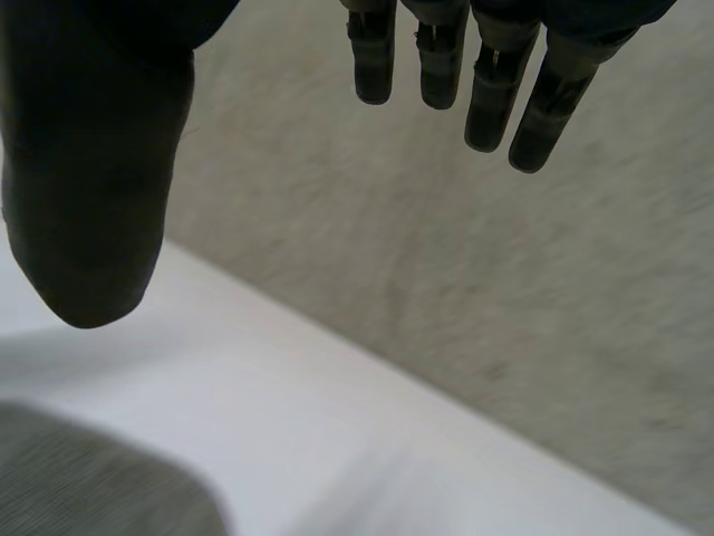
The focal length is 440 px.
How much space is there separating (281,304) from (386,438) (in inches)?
13.18

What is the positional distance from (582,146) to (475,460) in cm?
42.6

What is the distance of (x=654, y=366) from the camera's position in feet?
1.804

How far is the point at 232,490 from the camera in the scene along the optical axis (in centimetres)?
39.6

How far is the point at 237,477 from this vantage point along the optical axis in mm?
412

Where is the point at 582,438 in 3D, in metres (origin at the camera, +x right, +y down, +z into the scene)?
(0.311, 0.235, 0.589)

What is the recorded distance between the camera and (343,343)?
71.8 centimetres

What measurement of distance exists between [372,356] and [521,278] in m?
0.260

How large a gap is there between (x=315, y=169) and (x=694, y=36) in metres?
0.534

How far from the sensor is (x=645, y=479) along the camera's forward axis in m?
0.559

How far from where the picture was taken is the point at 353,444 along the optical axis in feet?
1.648

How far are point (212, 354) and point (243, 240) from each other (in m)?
0.306

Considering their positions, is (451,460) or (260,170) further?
(260,170)

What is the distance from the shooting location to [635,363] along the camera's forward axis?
55.8cm

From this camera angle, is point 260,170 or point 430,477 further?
point 260,170

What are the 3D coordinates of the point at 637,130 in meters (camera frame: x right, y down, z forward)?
(0.356, -0.168, 0.545)

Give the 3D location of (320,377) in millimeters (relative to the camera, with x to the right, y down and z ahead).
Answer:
(-44, 155, 600)

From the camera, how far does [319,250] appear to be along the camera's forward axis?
752mm

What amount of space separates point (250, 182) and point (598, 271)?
585 mm

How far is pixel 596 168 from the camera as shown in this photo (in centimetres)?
56.7
